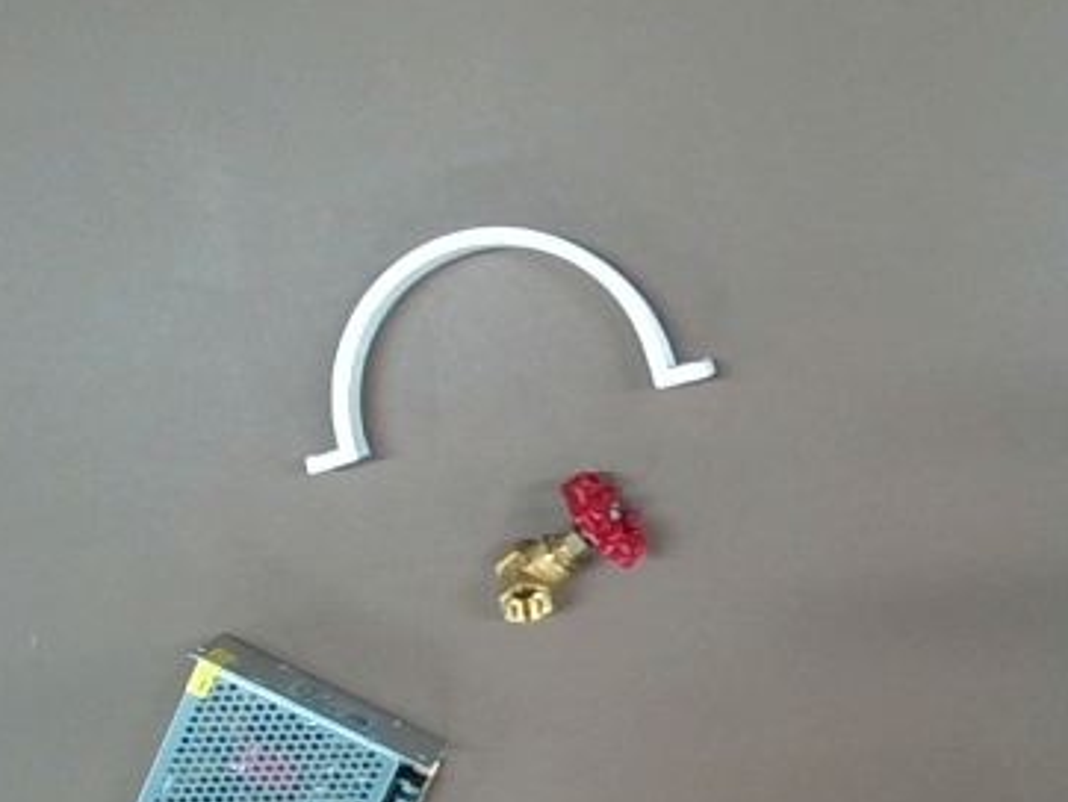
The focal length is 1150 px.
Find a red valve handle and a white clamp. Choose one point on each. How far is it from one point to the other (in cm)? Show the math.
Red valve handle: pixel (606, 517), depth ≈ 53.2 cm
White clamp: pixel (500, 237), depth ≈ 53.0 cm
Offset across the image ≈ 13.9 cm
Depth offset = 53.2 - 53.0 = 0.2 cm
Total distance = √(offset across the image² + depth offset²) = √(13.9² + 0.2²) = 13.9 cm
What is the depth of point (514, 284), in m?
0.551
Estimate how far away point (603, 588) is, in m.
0.579
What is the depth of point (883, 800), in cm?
59.9
